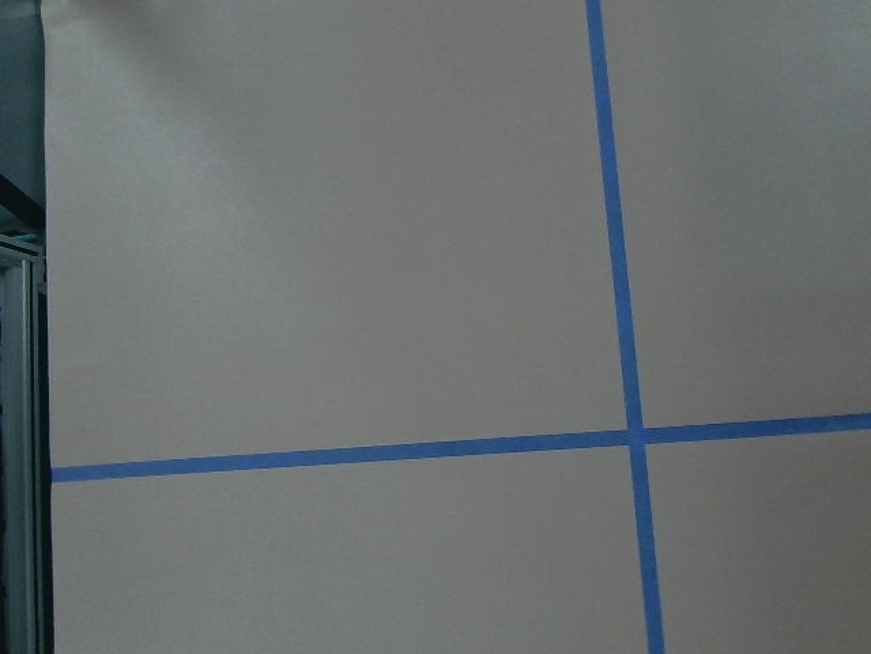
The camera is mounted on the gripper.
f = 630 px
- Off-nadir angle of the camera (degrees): 8
